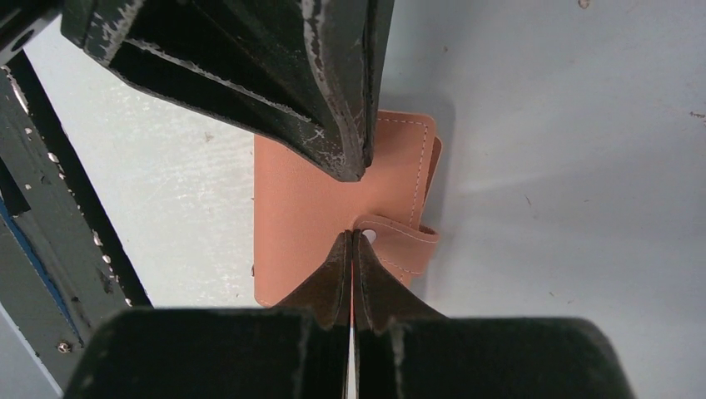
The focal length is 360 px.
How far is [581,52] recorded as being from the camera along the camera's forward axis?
0.125 meters

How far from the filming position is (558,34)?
0.407 ft

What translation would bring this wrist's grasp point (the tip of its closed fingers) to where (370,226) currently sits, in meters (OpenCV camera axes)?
(0.008, -0.006, 0.001)

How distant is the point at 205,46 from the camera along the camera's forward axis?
7.8 cm

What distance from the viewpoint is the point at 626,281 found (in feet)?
0.504

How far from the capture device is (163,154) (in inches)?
7.23

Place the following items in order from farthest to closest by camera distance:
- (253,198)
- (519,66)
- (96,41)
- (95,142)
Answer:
(95,142) > (253,198) > (519,66) > (96,41)

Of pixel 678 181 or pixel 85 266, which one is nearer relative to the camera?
pixel 678 181

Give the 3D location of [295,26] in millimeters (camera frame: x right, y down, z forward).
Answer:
(-12, -33, 68)

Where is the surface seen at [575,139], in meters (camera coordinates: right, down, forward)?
(0.084, -0.023, 0.136)

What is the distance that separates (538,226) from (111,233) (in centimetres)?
23.7

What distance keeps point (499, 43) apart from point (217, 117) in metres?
0.101

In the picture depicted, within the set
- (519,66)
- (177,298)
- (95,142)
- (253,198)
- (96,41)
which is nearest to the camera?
(96,41)

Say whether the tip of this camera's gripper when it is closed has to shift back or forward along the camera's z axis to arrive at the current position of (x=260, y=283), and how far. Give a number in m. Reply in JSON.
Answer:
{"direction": "forward", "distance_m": 0.028}

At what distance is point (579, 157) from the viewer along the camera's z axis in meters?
0.138

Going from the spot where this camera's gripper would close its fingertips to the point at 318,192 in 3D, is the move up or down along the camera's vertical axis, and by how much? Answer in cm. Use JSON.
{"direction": "up", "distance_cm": 2.0}

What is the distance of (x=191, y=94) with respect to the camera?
96 mm

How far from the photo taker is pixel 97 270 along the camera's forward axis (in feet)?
0.755

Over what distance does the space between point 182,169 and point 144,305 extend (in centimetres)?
11.3

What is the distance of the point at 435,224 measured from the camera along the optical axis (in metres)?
0.163

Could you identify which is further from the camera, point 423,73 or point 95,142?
point 95,142

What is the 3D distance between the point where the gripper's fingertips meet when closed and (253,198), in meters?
0.052

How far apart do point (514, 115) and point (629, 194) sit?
56mm

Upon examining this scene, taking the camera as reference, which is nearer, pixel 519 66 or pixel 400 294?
pixel 400 294

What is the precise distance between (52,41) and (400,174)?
18.1cm

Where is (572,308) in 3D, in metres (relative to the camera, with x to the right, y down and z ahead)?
(0.100, 0.051, 0.164)
